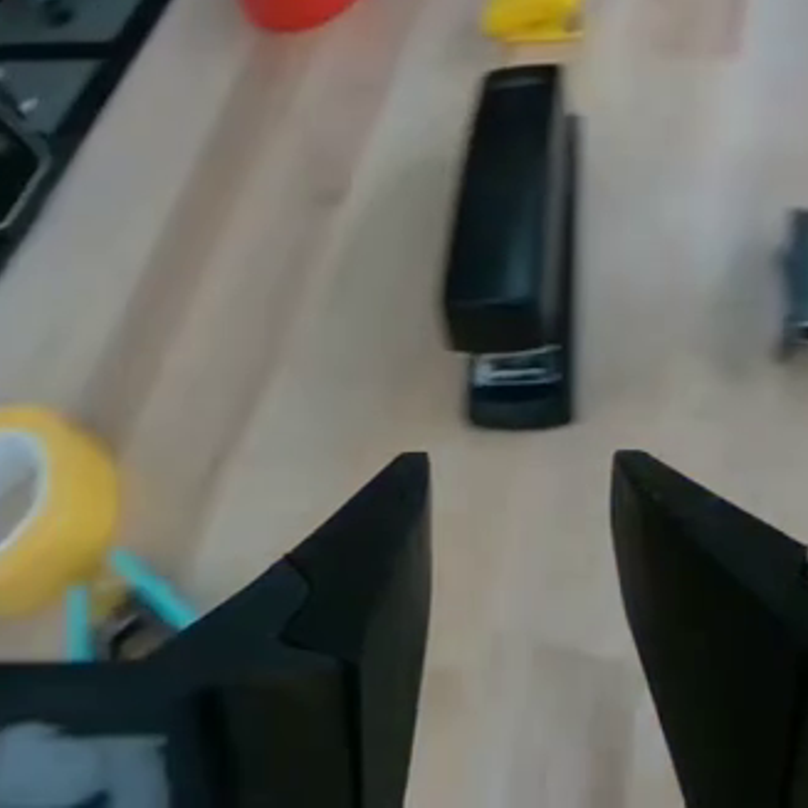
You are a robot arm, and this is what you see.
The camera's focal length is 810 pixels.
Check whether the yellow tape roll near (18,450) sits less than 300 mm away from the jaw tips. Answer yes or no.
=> Yes
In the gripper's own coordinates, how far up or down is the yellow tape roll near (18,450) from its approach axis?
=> Down by 65 mm
